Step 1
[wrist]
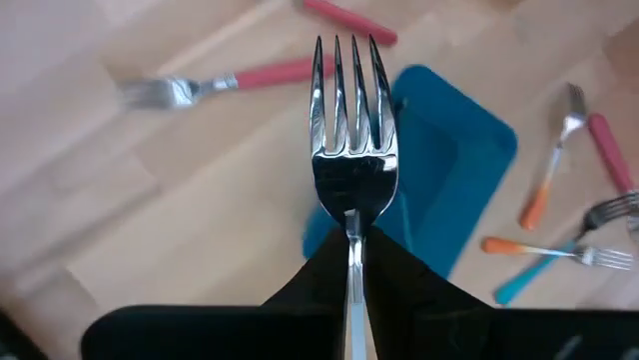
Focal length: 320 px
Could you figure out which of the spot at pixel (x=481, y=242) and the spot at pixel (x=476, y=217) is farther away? the spot at pixel (x=481, y=242)
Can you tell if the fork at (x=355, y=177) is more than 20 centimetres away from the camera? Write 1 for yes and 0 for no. 0
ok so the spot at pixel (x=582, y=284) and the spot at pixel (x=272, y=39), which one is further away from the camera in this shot the spot at pixel (x=582, y=284)
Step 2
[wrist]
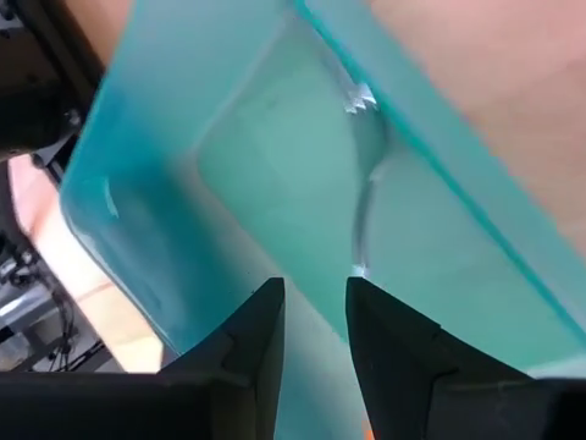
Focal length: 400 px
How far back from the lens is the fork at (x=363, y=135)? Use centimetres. 15.4 centimetres
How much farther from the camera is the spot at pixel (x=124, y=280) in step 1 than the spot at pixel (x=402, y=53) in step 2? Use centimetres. 15.2 centimetres
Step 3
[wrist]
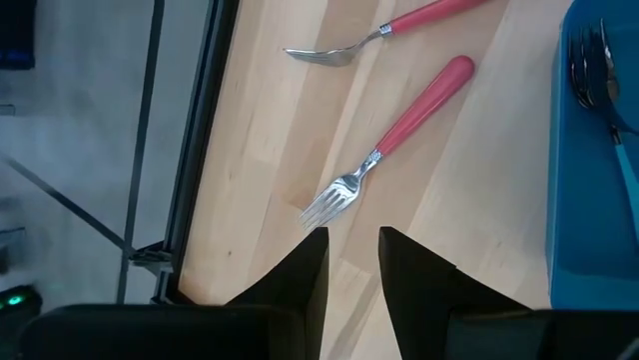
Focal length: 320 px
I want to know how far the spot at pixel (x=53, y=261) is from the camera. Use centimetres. 235.5 centimetres
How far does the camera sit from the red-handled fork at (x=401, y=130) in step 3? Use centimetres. 26.7 centimetres
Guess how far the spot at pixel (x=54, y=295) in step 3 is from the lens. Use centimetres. 242.2 centimetres
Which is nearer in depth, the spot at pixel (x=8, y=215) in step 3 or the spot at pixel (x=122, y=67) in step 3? the spot at pixel (x=122, y=67) in step 3
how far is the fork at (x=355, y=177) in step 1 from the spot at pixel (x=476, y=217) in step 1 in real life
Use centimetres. 22.0 centimetres
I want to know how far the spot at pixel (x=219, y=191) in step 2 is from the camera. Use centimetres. 19.4 centimetres
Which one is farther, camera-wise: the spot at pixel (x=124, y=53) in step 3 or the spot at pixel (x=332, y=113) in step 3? the spot at pixel (x=124, y=53) in step 3
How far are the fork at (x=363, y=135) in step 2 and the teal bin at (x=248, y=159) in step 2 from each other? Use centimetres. 5.4 centimetres
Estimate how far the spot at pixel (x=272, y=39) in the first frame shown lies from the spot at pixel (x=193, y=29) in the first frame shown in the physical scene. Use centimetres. 7.2 centimetres
